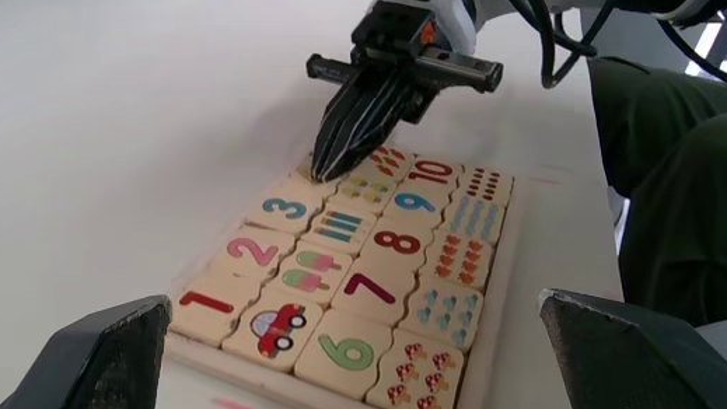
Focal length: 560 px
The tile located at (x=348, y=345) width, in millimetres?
26mm
